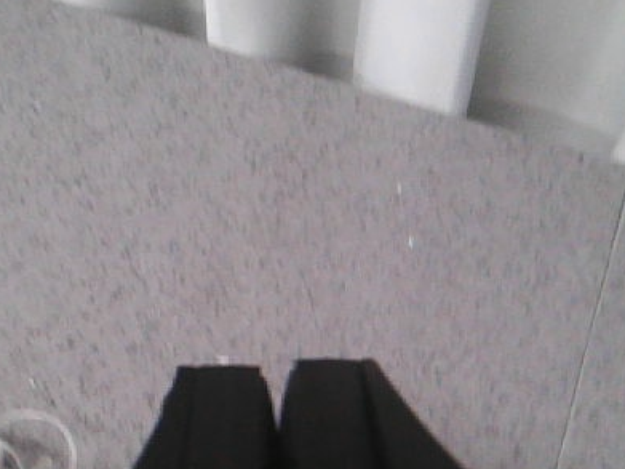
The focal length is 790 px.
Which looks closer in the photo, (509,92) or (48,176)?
(48,176)

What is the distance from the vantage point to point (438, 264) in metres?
0.414

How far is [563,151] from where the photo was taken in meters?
0.460

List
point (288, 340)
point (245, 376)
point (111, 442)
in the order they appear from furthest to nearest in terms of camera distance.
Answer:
1. point (288, 340)
2. point (111, 442)
3. point (245, 376)

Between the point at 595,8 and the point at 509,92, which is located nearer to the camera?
the point at 595,8

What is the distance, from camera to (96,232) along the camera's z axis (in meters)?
0.408

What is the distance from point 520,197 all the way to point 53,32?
11.81 inches

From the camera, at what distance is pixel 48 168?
1.402 ft

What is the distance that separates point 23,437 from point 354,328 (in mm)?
162

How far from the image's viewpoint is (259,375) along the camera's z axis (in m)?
0.105

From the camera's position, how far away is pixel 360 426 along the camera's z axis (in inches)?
3.77

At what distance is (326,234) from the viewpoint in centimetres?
42.1

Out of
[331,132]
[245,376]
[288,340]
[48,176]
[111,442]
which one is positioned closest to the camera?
[245,376]

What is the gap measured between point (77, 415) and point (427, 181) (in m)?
0.222

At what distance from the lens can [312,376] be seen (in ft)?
0.350

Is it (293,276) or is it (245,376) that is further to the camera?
(293,276)

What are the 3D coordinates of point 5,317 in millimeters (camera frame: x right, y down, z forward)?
(-149, 41, 377)

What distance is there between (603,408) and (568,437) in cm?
2.3

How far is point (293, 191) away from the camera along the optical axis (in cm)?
43.6

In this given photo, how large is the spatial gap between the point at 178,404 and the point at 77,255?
32.0 cm

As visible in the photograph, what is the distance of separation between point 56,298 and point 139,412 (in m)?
0.074

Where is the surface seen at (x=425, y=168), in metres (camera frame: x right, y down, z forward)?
(0.064, -0.037, 0.448)

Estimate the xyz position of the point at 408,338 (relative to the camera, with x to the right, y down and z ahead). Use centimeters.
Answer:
(4.6, 5.1, 39.0)
